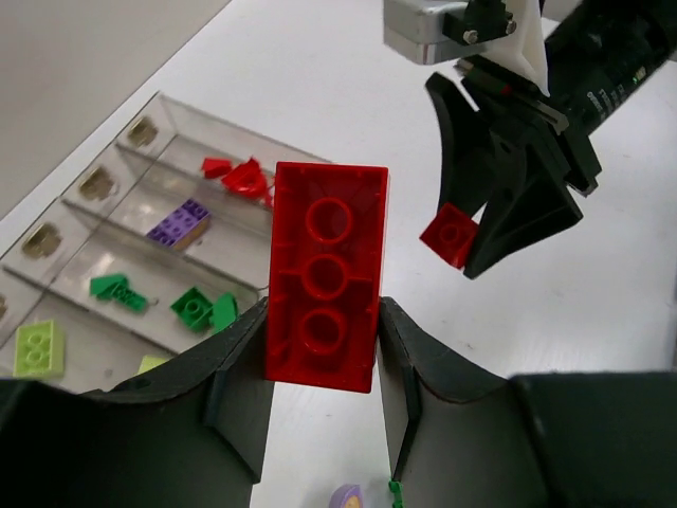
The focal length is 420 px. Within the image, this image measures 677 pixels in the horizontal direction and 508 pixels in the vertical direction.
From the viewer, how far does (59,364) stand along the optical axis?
0.38m

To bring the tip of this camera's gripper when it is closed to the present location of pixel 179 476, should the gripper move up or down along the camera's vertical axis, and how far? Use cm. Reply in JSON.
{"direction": "down", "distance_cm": 1.8}

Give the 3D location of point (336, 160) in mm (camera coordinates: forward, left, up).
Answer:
(511, 5, 123)

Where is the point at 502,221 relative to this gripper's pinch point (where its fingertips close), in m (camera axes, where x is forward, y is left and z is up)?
(0.099, -0.103, 0.039)

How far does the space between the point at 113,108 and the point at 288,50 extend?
0.25 m

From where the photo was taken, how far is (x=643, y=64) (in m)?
0.21

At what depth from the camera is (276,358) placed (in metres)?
0.12

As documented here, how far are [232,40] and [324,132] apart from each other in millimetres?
218

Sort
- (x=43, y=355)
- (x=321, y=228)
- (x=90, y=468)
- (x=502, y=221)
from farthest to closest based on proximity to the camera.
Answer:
(x=43, y=355), (x=502, y=221), (x=321, y=228), (x=90, y=468)

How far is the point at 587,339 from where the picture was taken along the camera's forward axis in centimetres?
42.5

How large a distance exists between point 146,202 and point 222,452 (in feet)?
1.48

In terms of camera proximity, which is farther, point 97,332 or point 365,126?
point 365,126

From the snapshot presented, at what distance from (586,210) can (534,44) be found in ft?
1.22

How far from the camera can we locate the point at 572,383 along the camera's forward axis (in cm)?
3.4

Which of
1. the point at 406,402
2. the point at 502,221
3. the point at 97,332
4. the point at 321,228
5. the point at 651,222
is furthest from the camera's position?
the point at 651,222

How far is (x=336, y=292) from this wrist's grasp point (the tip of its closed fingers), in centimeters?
3.1

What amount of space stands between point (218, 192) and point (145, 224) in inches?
3.47

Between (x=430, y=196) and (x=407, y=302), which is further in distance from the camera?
(x=430, y=196)

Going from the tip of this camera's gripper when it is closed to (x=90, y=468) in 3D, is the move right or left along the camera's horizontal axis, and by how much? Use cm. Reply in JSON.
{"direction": "left", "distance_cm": 2.1}

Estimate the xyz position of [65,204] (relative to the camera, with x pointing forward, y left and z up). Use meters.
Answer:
(0.408, 0.275, 0.055)

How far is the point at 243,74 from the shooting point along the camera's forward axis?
569 millimetres

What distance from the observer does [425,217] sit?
480mm

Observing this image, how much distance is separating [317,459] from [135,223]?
316mm

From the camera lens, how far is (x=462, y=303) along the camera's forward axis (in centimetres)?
43.6

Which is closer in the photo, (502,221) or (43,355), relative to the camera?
(502,221)

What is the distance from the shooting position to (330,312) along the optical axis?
120 millimetres

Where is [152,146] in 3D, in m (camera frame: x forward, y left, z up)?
(0.489, 0.224, 0.135)
